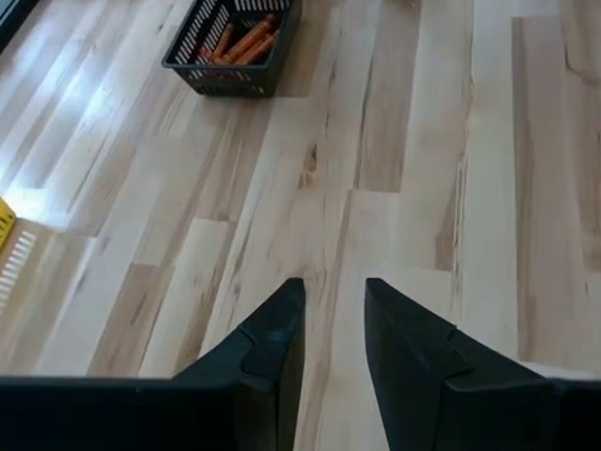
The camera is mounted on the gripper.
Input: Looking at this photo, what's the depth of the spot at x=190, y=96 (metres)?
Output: Around 0.441 m
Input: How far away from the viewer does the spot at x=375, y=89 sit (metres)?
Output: Around 0.398 m
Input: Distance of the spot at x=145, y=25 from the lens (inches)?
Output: Around 20.3 in
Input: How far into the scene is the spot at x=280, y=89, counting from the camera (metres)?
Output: Around 0.421 m
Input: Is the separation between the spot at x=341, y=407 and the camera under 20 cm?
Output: No
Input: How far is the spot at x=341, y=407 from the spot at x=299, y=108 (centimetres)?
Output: Around 27.3 cm
